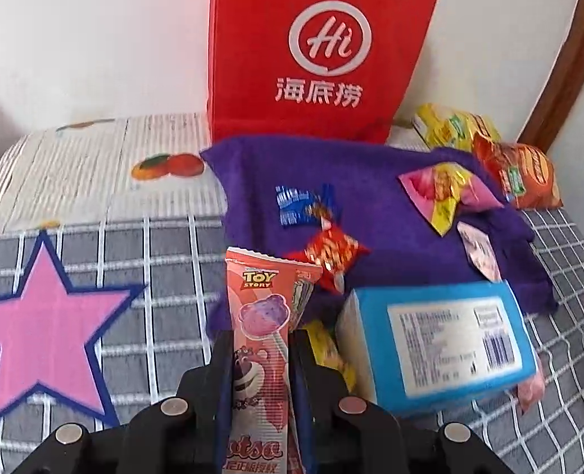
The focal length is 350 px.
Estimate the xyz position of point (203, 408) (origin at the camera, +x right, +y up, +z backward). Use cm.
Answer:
(-2.0, -4.1, -7.3)

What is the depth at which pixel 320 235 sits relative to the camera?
29.9cm

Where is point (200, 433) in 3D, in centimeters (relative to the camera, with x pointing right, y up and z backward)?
(-2.0, -4.4, -6.7)

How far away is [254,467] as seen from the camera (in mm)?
78

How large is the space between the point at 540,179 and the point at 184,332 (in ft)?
1.757

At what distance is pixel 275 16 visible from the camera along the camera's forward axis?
10.60 inches

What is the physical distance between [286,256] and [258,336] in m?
0.188

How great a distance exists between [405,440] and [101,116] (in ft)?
1.619

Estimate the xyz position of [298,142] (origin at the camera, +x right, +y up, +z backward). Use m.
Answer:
(0.008, 0.105, -0.372)

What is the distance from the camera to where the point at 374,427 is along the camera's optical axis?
0.066 m

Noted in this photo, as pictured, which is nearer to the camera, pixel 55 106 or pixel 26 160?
pixel 26 160

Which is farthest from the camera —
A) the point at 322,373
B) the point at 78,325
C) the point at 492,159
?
the point at 492,159

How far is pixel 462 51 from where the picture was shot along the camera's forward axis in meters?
0.464

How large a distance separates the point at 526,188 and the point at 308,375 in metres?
0.492

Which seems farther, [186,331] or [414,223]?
[414,223]

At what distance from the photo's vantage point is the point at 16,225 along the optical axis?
0.885 ft

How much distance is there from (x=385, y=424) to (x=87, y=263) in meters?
0.278

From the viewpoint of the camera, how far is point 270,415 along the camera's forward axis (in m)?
0.087

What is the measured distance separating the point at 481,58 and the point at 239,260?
1.944 feet

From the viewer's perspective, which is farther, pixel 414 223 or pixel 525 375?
pixel 414 223

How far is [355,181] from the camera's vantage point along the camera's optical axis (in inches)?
15.29

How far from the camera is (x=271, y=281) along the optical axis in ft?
0.390

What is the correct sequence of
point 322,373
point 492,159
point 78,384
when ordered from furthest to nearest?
point 492,159, point 78,384, point 322,373
